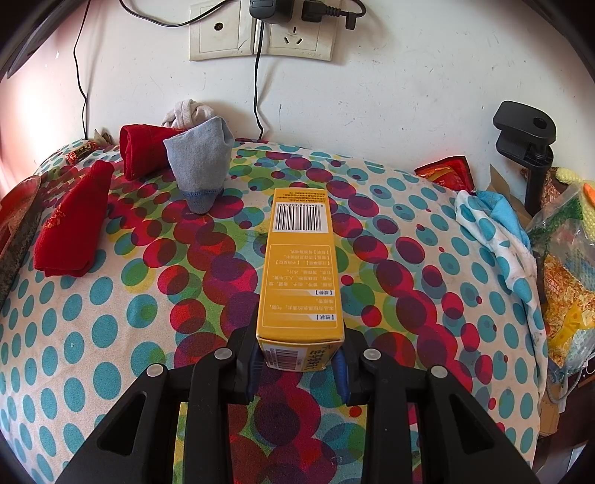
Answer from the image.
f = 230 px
Which has the lower depth value, point (136,111) or point (199,352)?
A: point (136,111)
B: point (199,352)
B

What depth does the camera see point (183,254) at?
A: 31 cm
B: 15 cm
B

Let me know the depth of point (315,255).
A: 15 cm
B: 4 cm
C: 6 cm
D: 9 cm
D

